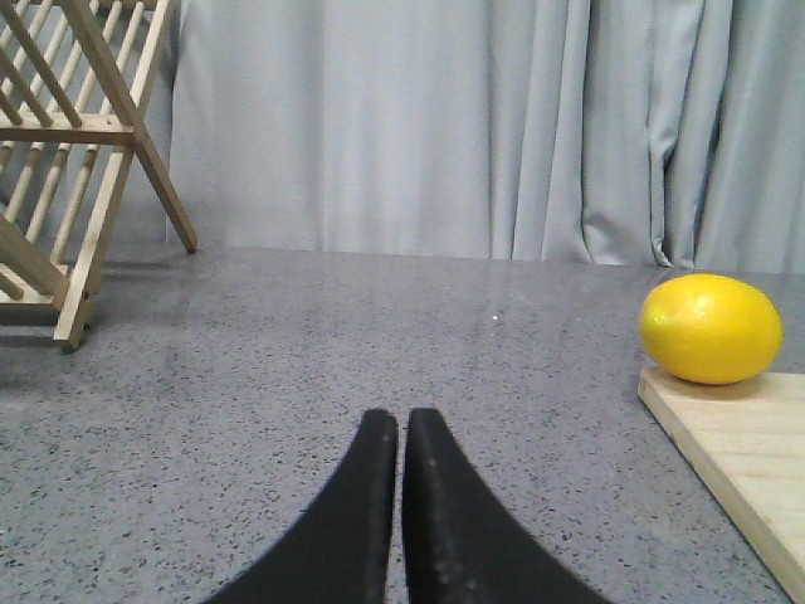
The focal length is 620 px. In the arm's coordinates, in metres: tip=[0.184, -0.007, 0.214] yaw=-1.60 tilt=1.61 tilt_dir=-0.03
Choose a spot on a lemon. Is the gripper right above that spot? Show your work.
Lemon: pixel (711, 327)
Spot straight below the gripper: below the image
Gap right in the image ≈ 0.175 m
Gap up in the image ≈ 0.213 m
Image right, in the arm's axes = (cos(yaw), sin(yaw)) = (cos(-1.60), sin(-1.60)) = (-0.029, -1.000)
Image up, in the arm's axes = (-sin(yaw), cos(yaw)) = (1.000, -0.029)
Move = gap right * image right + gap up * image up = 0.175 * (-0.029, -1.000) + 0.213 * (1.000, -0.029) = (0.208, -0.181) m
Target = tip + move = (0.184, -0.007) + (0.208, -0.181) = (0.392, -0.188) m
Length of the move = sqrt(0.208^2 + (-0.181)^2) = 0.276 m
Lined up (within 0.02 m)? 0.276 >= 0.02, so no
